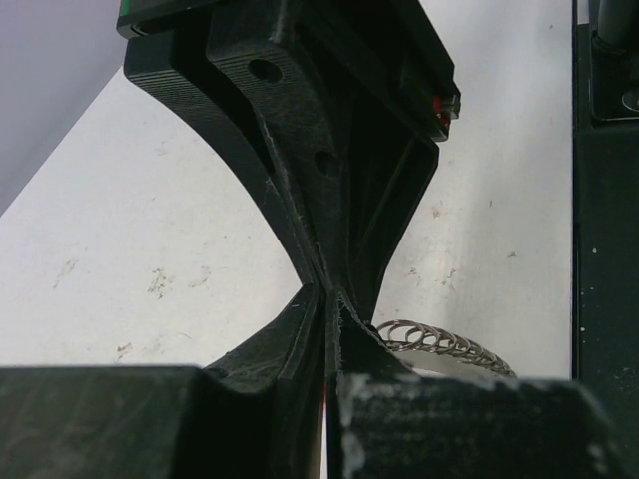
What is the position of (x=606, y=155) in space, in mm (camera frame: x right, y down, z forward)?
(218, -64, 315)

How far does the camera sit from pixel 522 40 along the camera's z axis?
426 millimetres

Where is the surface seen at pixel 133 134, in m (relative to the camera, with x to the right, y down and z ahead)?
(-0.258, -0.146, 0.614)

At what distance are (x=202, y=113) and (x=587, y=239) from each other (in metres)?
0.273

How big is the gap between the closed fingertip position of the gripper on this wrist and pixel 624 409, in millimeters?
195

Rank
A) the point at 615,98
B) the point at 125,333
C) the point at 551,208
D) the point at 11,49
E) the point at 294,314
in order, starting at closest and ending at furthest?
the point at 294,314, the point at 551,208, the point at 615,98, the point at 125,333, the point at 11,49

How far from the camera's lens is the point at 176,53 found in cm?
10.7

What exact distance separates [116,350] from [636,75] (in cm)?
49.8

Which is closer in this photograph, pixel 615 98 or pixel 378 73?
pixel 378 73

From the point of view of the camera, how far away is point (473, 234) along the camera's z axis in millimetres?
322

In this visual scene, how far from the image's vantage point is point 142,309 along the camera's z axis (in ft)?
1.339

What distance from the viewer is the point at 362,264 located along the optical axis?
15.3 centimetres

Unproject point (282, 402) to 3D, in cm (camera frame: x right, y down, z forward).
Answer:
(-0.5, 2.4, 6.3)

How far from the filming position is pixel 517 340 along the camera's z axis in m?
0.266

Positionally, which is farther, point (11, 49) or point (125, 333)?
point (11, 49)

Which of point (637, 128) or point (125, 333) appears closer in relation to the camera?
point (637, 128)

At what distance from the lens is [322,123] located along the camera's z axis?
0.108 meters

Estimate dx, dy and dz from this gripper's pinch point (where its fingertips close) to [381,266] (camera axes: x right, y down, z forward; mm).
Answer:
(22, -8, 17)

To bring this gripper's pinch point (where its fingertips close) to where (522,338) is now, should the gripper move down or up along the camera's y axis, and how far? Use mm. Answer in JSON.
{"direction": "down", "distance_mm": 44}

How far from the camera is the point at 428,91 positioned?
0.464ft

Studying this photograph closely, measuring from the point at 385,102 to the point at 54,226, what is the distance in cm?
55.3

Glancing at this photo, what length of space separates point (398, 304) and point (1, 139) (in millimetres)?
651

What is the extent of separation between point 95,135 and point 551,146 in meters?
0.612

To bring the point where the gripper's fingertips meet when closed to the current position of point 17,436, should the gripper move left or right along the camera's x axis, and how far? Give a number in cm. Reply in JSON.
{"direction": "left", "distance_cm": 2.4}

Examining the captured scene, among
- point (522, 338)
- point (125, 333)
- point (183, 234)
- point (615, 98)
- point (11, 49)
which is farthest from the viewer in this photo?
point (11, 49)

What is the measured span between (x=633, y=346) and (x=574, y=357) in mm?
32

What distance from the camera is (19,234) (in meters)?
0.572
